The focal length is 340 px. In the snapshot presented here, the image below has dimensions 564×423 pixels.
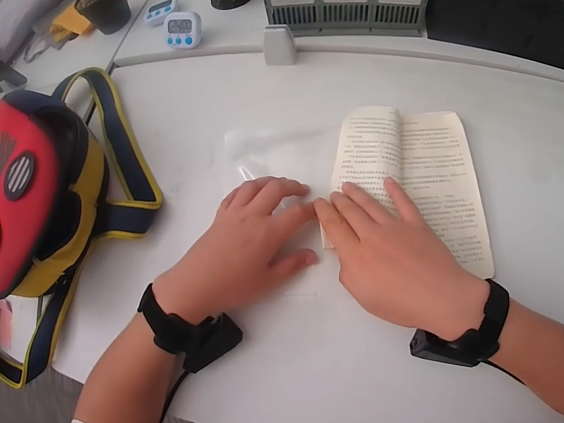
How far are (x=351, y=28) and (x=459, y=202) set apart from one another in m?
0.301

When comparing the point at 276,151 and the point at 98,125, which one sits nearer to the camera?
the point at 276,151

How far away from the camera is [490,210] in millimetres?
344

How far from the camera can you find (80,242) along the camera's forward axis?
1.193 feet

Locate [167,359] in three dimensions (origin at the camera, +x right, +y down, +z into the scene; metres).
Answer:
(-0.114, 0.138, 0.291)

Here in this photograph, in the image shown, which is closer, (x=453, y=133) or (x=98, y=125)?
(x=453, y=133)

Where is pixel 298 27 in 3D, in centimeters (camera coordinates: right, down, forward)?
(1.4, -27.1, 45.2)

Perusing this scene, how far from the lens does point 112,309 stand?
15.86 inches

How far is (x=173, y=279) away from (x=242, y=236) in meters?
0.077

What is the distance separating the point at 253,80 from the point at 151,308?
0.327m

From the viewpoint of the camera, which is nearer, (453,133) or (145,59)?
(453,133)

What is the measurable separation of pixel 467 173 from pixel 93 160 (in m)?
0.472

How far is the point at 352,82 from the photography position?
0.436 metres

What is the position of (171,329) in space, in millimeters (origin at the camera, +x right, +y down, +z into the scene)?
(-101, 102, 278)

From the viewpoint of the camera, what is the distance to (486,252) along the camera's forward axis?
0.314 metres

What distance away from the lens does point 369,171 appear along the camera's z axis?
360mm

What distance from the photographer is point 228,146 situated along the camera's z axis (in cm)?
42.1

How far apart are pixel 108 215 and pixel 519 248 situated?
512 mm

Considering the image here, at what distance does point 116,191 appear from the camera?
0.425m

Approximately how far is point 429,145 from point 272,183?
19.1 centimetres

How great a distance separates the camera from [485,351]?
225 mm
